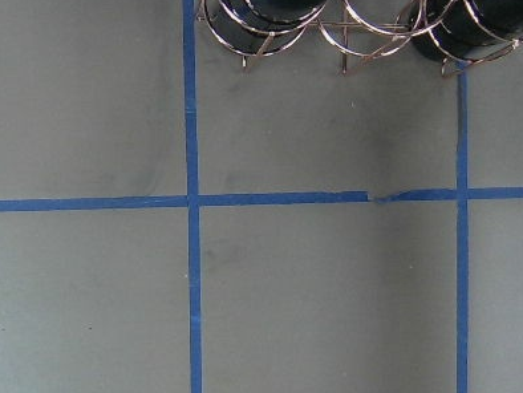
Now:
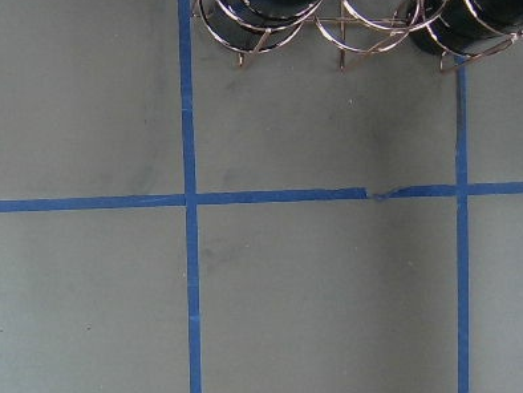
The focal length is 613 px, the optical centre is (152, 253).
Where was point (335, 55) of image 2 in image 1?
[337, 59]
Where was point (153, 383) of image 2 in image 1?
[154, 382]
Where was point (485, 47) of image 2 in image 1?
[486, 52]
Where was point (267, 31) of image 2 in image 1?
[271, 34]
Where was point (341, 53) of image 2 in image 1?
[344, 57]
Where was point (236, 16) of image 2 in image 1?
[241, 19]
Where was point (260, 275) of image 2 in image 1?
[262, 276]
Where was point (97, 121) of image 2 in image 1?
[101, 122]
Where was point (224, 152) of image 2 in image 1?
[227, 154]
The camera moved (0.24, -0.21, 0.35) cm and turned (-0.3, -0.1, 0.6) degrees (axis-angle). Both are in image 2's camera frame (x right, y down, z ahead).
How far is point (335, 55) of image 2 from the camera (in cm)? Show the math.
In image 1: (337, 59)
Lens distortion: small
Without the rotation = (337, 59) rotated by (0.3, 0.1, -0.6) degrees = (336, 53)
Shift in y = 53 - 55 = -2 px, too small to triangulate
Estimated depth: about 52.8 cm
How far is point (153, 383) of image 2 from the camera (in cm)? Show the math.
In image 1: (154, 382)
Lens distortion: small
Without the rotation = (154, 382) rotated by (0.3, 0.1, -0.6) degrees = (156, 379)
Shift in y = 379 - 383 = -4 px, too small to triangulate
Estimated depth: about 54.0 cm
